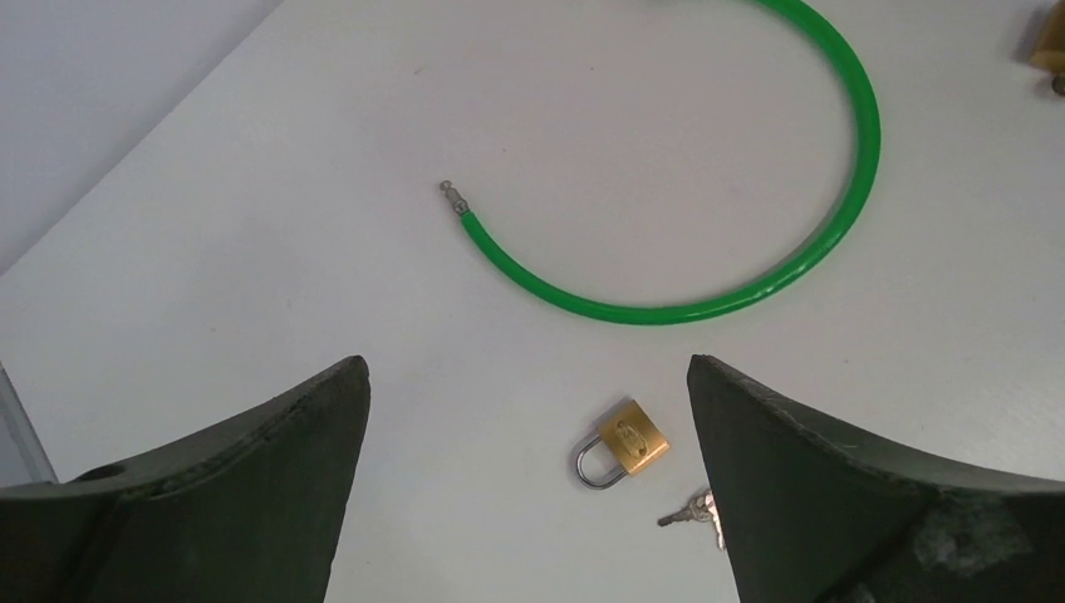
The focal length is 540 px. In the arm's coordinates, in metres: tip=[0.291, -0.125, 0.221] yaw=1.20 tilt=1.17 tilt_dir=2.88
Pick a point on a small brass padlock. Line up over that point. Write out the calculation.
Small brass padlock: pixel (631, 434)
Where the gripper would land: (613, 416)
Error right in the image ≈ 0.010 m
Error up in the image ≈ -0.011 m
Image right, in the arm's axes = (cos(yaw), sin(yaw)) = (cos(1.20), sin(1.20)) = (0.362, 0.932)
Image up, in the arm's axes = (-sin(yaw), cos(yaw)) = (-0.932, 0.362)
Move = error right × image right + error up × image up = 0.010 × (0.362, 0.932) + (-0.011) × (-0.932, 0.362) = (0.014, 0.005) m
Target = tip + move = (0.291, -0.125) + (0.014, 0.005) = (0.305, -0.120) m
Distance to move = √(0.014² + 0.005²) = 0.015 m
Already lined up (within 0.02 m)? 0.015 < 0.02, so yes
